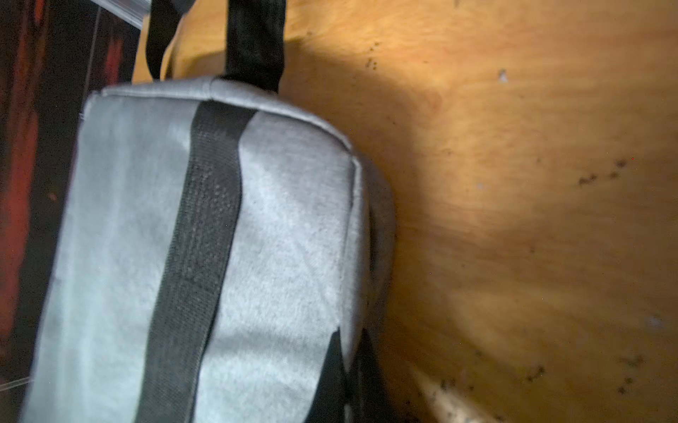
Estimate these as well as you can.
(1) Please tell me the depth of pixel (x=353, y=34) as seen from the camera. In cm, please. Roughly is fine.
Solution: The camera is 13 cm from pixel (x=353, y=34).
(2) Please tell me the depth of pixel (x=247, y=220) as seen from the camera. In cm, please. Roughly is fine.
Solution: The camera is 10 cm from pixel (x=247, y=220).
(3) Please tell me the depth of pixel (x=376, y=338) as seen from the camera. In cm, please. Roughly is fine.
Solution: The camera is 10 cm from pixel (x=376, y=338).
